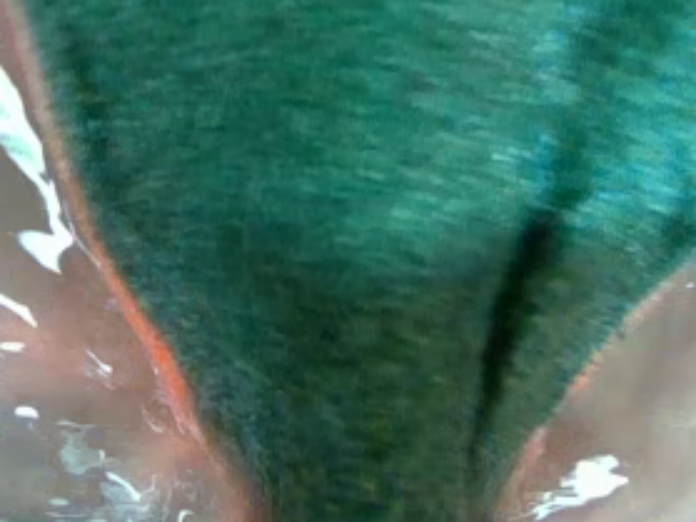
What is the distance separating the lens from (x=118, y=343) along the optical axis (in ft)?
0.289

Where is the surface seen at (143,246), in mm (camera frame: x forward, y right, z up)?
(81, -20, 2)

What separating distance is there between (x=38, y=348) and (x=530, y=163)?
55 millimetres

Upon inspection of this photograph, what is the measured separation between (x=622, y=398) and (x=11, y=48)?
0.077 meters

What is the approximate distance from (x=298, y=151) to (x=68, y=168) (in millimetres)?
22

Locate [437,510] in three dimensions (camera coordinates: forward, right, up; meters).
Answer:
(0.076, 0.008, -0.023)

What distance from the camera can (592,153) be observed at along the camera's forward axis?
0.079 m

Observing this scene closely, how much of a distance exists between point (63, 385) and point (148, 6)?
0.140 ft

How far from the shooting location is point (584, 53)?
0.244ft

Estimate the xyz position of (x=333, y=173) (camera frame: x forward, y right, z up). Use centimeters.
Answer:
(7.7, -0.1, 0.8)

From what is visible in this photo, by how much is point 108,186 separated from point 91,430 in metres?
0.030

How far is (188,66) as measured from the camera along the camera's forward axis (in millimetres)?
74

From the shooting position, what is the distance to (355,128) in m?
0.076

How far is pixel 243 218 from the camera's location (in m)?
0.079

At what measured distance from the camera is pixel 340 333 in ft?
0.268

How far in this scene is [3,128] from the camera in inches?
2.98

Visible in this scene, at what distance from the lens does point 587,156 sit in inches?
3.09

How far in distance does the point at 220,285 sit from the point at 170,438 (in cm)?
2.2
